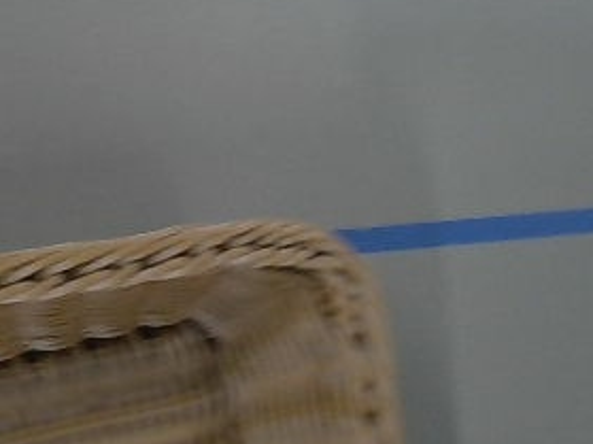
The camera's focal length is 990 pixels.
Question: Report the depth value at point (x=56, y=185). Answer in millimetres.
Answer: approximately 350 millimeters

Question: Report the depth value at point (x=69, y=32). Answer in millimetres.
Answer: approximately 354 millimeters

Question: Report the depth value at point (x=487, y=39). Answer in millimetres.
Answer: approximately 407 millimeters

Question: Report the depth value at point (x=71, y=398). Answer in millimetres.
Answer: approximately 333 millimeters

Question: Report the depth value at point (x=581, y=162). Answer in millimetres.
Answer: approximately 418 millimeters

